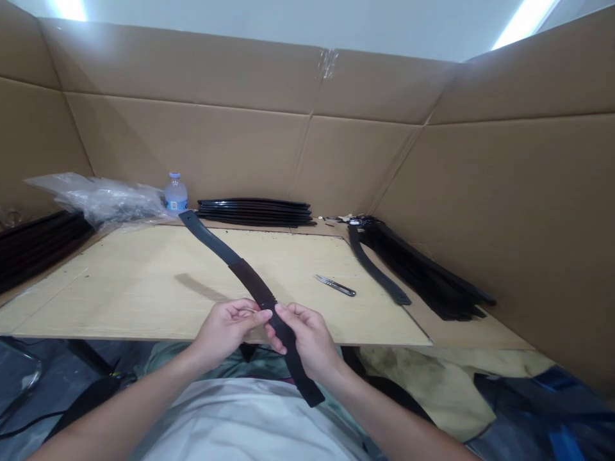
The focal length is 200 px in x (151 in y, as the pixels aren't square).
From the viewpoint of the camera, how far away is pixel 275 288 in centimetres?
43.8

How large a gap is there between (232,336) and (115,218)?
59.1cm

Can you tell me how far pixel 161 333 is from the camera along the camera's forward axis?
27.2 cm

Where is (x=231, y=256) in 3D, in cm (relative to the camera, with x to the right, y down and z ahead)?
(-11.5, 5.2, 29.1)

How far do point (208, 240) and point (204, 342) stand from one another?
7.10 inches

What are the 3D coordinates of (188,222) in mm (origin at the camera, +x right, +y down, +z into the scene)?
(-185, -17, 285)

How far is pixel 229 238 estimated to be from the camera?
1.923 feet

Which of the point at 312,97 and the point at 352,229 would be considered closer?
the point at 312,97

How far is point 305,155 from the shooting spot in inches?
27.86

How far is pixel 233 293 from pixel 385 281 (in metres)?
0.350

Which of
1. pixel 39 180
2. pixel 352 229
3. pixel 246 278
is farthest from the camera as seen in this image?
pixel 352 229

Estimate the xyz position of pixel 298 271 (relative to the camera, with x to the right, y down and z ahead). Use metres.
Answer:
(-0.024, 0.133, 0.504)

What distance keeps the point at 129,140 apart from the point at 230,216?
1.498 ft

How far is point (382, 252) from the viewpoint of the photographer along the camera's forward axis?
658mm

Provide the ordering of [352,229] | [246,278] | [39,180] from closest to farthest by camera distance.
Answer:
[246,278], [39,180], [352,229]

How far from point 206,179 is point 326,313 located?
2.175 ft

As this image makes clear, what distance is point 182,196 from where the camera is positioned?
0.598m

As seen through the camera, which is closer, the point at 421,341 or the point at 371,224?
the point at 421,341

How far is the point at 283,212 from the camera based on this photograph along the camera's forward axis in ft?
2.458

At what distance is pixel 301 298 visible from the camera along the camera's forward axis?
1.398ft

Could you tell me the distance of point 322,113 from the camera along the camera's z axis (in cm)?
63.0

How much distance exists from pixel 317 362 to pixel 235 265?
18.4cm
